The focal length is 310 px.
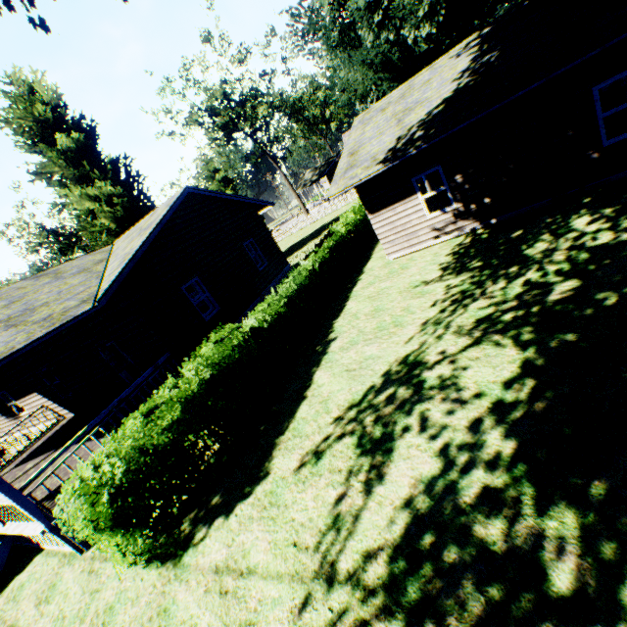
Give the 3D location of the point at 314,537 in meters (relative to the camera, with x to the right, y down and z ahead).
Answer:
(0.02, 3.31, 4.64)

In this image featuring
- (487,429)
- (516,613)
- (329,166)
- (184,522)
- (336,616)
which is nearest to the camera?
(516,613)

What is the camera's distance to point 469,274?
29.1ft

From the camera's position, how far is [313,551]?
4480 millimetres

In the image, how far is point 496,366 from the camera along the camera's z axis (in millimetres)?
5590

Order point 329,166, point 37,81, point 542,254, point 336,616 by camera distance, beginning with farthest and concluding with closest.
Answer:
1. point 329,166
2. point 37,81
3. point 542,254
4. point 336,616

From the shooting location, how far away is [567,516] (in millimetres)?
3365

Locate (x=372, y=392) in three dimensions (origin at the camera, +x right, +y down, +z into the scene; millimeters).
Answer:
(1275, 1696, 6742)

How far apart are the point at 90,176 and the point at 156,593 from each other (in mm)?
26233

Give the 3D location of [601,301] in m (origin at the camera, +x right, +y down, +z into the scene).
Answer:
(5.16, -0.22, 5.62)

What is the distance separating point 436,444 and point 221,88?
39020 millimetres

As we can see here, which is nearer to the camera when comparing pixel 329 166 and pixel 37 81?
pixel 37 81

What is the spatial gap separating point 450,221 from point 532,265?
446 centimetres

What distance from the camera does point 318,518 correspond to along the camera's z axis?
4863 millimetres

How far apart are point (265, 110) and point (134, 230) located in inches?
1118

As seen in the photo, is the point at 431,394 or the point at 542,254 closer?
the point at 431,394

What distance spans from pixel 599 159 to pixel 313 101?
207 ft

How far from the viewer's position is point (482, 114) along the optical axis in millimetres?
8547

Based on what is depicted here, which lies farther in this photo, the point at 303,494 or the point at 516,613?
the point at 303,494

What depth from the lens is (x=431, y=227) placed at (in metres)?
12.0

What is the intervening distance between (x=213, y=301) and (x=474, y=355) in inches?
396

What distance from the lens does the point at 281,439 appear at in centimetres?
699

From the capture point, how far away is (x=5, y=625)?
6.50 metres
